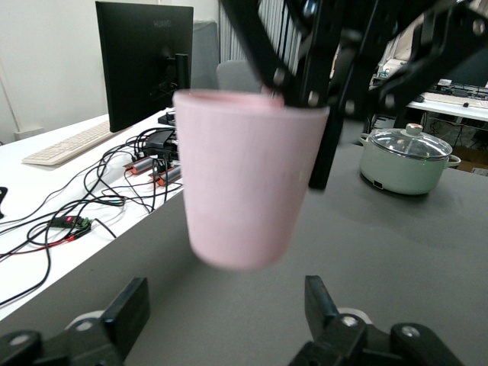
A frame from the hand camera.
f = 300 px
Relative to where the pot at (406, 162) is, is the pink cup farther from the lens or closer to it?
Options: farther | closer
Answer: closer
Does the pink cup have a width larger than 4 cm?
Options: No | Yes
Answer: Yes
Which direction, right or left, gets the pink cup over to the pot at (406, 162)?
Options: left | right
Answer: right
